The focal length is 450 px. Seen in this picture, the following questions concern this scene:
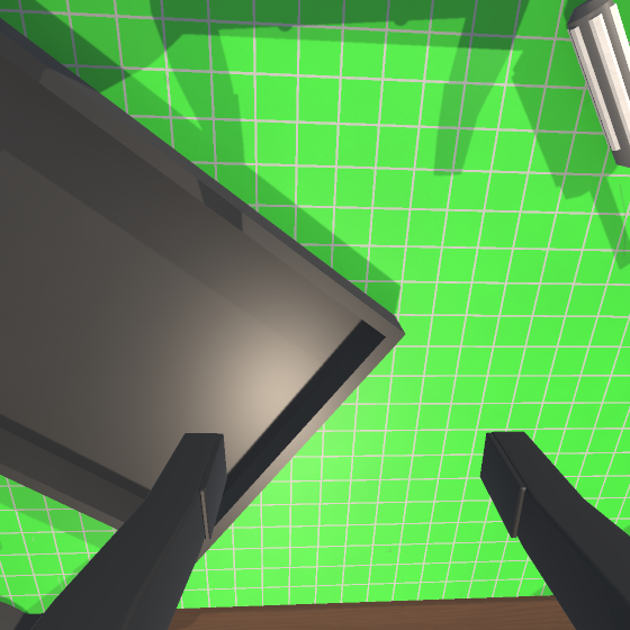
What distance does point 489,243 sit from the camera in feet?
0.645

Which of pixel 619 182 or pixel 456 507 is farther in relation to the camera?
pixel 456 507

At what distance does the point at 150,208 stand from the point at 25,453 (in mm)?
132

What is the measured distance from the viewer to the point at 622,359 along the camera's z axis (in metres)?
0.223

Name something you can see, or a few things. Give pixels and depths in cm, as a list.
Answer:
- screwdriver [605,70]: 16.1 cm
- tray [151,308]: 19.5 cm

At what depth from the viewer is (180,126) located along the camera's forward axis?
17.2 cm

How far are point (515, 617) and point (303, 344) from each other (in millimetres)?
1479

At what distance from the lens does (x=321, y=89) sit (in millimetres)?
170

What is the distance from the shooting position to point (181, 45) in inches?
6.38

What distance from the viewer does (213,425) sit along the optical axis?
22.0 centimetres

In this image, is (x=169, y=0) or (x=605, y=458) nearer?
(x=169, y=0)

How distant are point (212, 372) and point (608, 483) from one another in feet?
0.744

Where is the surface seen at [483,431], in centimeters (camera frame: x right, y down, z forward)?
(8.7, 6.0, 23.4)

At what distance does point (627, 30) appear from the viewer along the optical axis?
0.169 meters

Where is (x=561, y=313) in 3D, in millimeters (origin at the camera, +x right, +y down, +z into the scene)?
(116, -1, 211)

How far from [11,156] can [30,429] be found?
0.406 ft

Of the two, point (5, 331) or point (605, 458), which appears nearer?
point (5, 331)

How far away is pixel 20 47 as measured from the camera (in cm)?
14.2
